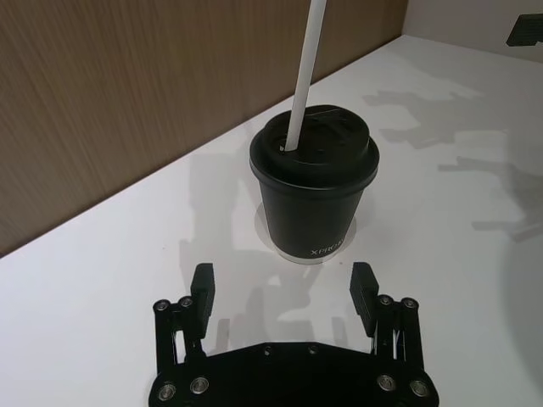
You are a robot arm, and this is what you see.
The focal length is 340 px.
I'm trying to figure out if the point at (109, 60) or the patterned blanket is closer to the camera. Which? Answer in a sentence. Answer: I can't spot any patterned blanket.
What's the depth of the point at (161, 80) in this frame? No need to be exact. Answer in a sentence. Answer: I'd estimate 0.33 m.
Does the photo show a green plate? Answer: no
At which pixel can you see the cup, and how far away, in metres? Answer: (315, 199), 0.20 m
